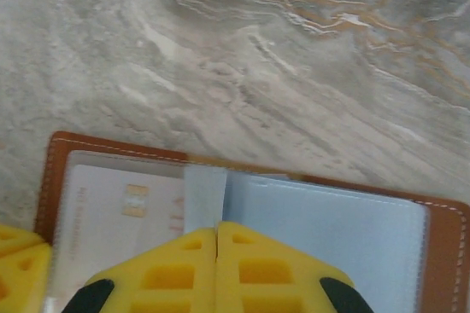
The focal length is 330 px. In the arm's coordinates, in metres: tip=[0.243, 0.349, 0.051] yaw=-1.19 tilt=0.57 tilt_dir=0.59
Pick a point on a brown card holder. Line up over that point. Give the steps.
Brown card holder: at (453, 220)
Going straight down, the gripper lands at: (225, 223)
Error right in the image ≈ 0.080 m
Error up in the image ≈ -0.001 m
Image right, in the arm's axes = (cos(yaw), sin(yaw)) = (cos(-1.19), sin(-1.19)) = (0.372, -0.928)
Image up, in the arm's axes = (-sin(yaw), cos(yaw)) = (0.928, 0.372)
Move = error right * image right + error up * image up = 0.080 * (0.372, -0.928) + (-0.001) * (0.928, 0.372) = (0.029, -0.075) m
New position = tip + move = (0.243, 0.349) + (0.029, -0.075) = (0.272, 0.274) m
Distance to move = sqrt(0.029^2 + (-0.075)^2) = 0.080 m
Already lined up (within 0.02 m)? 0.080 >= 0.02, so no
